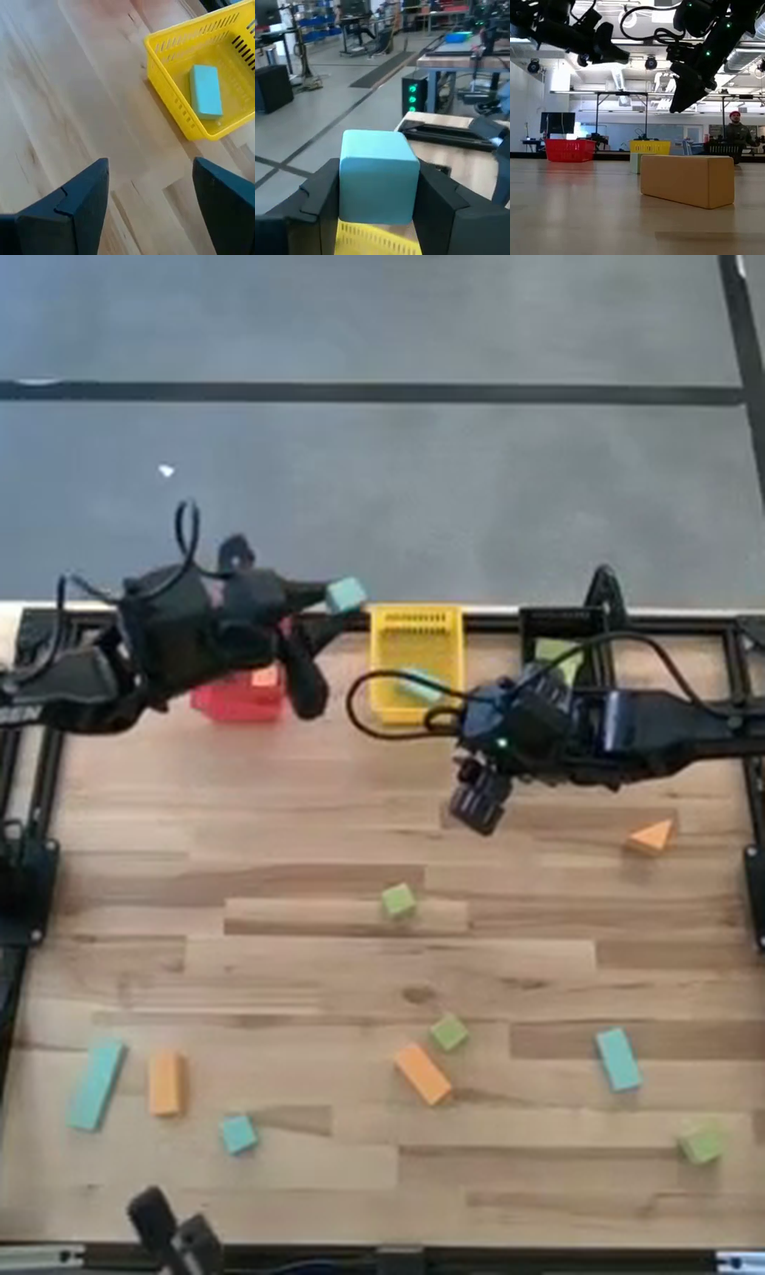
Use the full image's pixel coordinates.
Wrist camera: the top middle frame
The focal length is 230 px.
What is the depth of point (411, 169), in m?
0.087
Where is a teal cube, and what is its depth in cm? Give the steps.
Pixel: (376, 175)
Endpoints: (340, 175), (418, 179)
Size in the image = √((418 − 340)² + (179 − 175)²) = 78 px
True size ≈ 3.0 cm
Depth = focal length × true size ÷ size in the image = 230 × 3.0 ÷ 78 = 8.8 cm
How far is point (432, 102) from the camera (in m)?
1.634
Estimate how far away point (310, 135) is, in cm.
264.3
